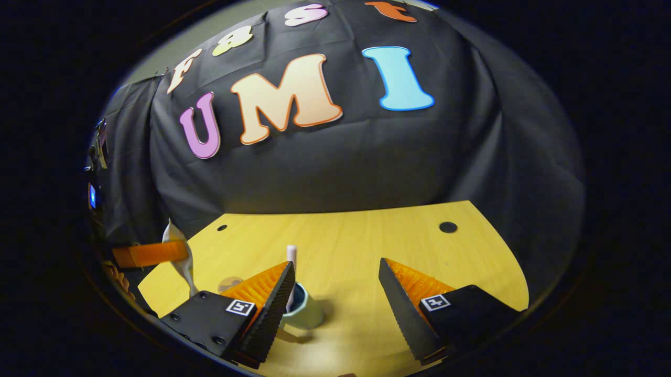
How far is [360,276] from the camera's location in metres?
0.308

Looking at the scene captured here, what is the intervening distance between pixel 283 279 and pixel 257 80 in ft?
2.004

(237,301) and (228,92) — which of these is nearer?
(237,301)

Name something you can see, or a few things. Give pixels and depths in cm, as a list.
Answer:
- slim toothbrush (292, 253): 20.1 cm
- rounded pale cup (304, 309): 16.6 cm
- table (367, 241): 41.5 cm

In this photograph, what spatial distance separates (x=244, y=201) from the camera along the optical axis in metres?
0.620

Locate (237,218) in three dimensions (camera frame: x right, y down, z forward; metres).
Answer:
(-0.438, 0.127, 0.654)

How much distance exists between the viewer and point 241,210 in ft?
2.110

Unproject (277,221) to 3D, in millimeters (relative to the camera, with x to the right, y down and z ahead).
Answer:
(-216, 118, 585)

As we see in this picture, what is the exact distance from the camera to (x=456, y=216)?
404 mm

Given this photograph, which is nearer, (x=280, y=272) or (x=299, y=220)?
(x=280, y=272)

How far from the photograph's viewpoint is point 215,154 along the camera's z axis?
1.699 feet

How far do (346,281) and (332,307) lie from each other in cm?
7.5

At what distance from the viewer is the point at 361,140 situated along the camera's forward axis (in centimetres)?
46.1

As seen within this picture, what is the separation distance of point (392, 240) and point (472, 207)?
0.311 meters

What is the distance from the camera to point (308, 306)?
0.177 meters

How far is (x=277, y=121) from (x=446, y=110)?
52.8 centimetres

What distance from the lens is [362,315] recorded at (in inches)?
8.43
